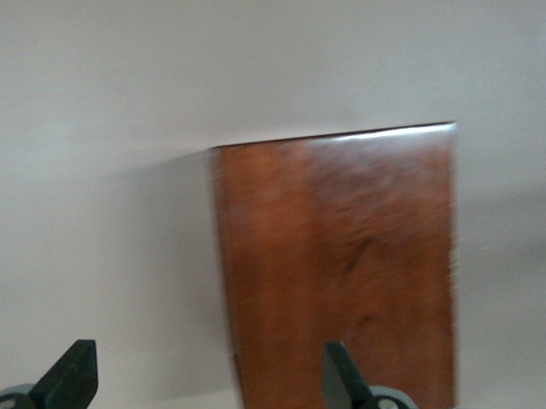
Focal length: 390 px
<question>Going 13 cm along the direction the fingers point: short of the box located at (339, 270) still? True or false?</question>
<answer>true</answer>
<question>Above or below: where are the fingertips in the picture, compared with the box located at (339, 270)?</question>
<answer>below</answer>
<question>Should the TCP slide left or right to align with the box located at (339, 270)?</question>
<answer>right</answer>
